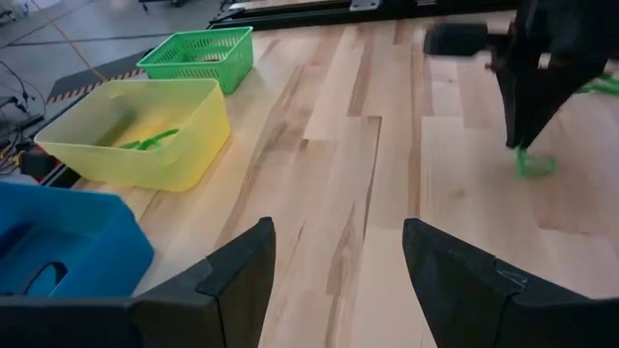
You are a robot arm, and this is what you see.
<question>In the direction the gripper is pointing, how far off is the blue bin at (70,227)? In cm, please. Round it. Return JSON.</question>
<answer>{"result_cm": 18}</answer>
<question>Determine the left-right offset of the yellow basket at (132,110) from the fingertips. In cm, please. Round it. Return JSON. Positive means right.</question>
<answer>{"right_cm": -26}</answer>
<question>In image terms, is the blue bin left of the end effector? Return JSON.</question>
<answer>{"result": true}</answer>
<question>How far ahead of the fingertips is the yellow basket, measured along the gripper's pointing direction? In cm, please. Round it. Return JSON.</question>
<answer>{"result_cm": 34}</answer>
